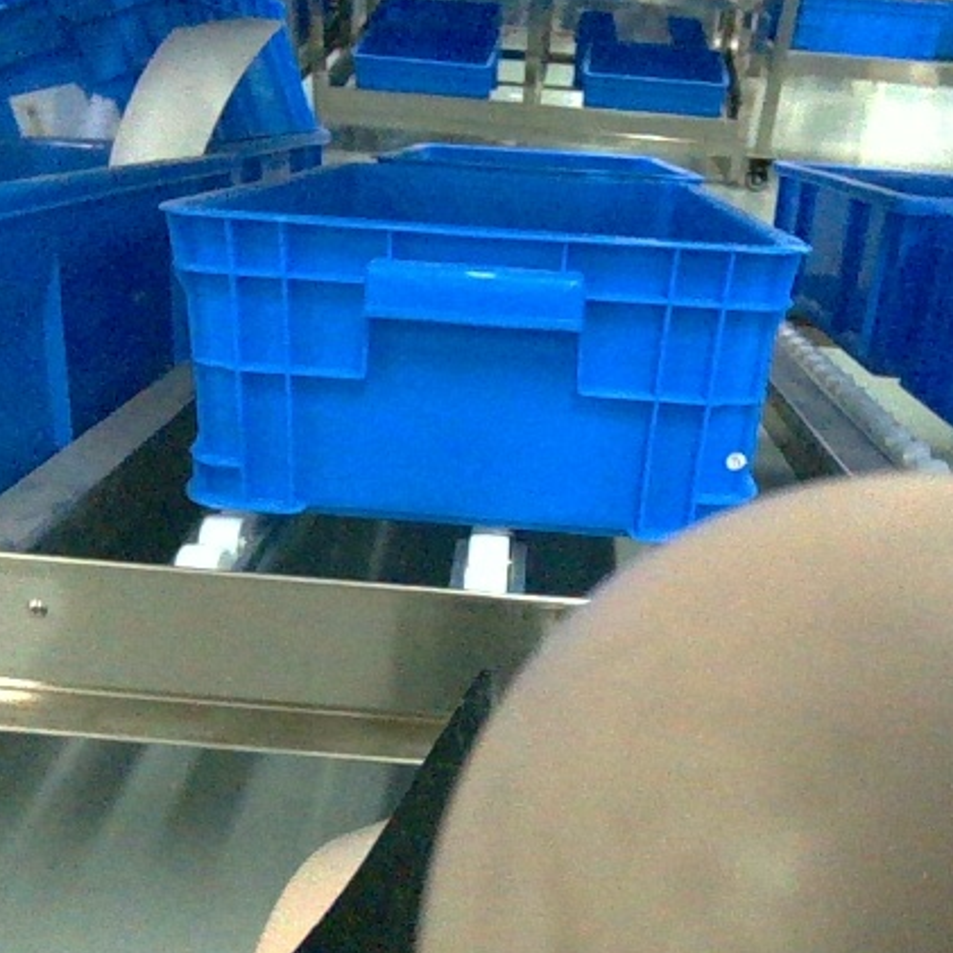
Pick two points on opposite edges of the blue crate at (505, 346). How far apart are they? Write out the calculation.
True size ≈ 29.5 cm
Edge pixels: (192, 325), (767, 365)
Size in the image = √((767 − 192)² + (365 − 325)²) = 576 px
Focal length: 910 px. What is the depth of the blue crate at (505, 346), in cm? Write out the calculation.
Depth = focal length × true size / size in the image = 910 × 29.5 / 576 = 46.6 cm
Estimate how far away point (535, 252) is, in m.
0.440
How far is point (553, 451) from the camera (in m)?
0.487
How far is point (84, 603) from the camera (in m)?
0.424
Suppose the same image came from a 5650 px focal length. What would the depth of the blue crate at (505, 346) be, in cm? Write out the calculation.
Depth = focal length × true size / size in the image = 5650 × 29.5 / 576 = 289.4 cm
